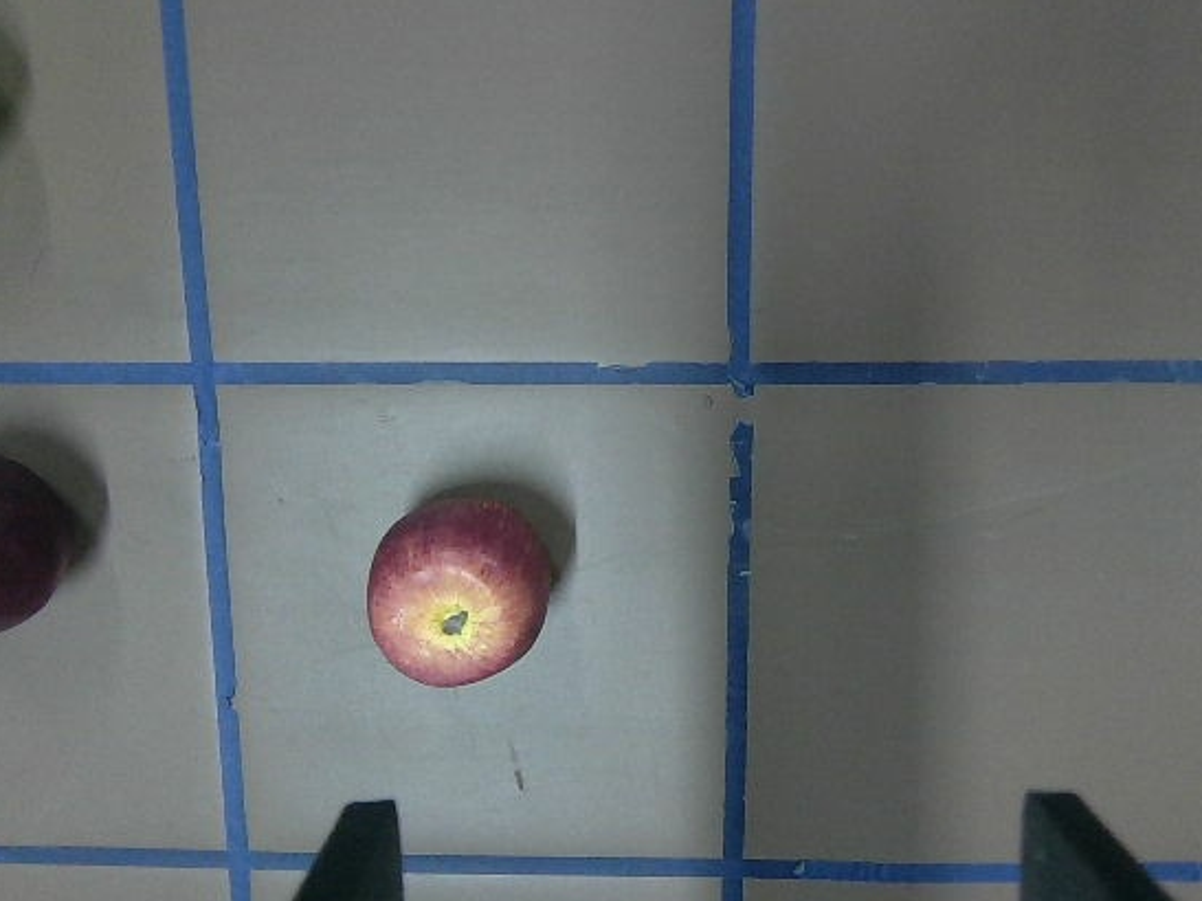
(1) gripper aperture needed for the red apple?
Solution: around 7.2 cm
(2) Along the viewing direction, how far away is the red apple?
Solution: around 40.0 cm
